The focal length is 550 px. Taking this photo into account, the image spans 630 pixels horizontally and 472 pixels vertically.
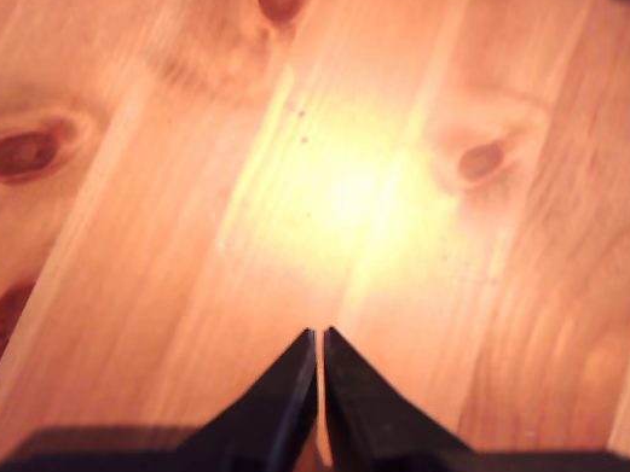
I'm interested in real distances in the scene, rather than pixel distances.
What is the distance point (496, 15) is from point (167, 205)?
135 mm

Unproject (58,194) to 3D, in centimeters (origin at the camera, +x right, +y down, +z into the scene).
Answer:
(-8.3, -1.3, 17.7)

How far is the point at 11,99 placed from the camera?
0.18 meters

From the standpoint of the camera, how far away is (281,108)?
187mm

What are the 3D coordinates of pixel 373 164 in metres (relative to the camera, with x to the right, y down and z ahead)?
(0.020, -0.024, 0.186)

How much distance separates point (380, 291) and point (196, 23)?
0.11 m

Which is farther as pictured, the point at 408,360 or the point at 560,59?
the point at 560,59

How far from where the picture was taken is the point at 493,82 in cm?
19.4

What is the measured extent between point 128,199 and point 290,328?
68 millimetres

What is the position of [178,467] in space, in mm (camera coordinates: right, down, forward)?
(-14, 24, 56)

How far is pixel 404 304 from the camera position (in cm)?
17.9

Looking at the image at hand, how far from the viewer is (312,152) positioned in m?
0.18

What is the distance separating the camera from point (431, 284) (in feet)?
0.59

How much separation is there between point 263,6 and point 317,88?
36mm

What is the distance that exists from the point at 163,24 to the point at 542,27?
13.4 cm

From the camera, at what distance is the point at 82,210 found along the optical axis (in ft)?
0.58

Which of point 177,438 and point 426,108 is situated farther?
point 426,108

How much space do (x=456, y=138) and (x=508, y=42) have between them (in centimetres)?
4.1

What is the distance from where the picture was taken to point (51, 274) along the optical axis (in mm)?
173

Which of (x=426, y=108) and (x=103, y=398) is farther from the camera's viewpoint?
(x=426, y=108)

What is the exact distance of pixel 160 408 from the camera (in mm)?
169
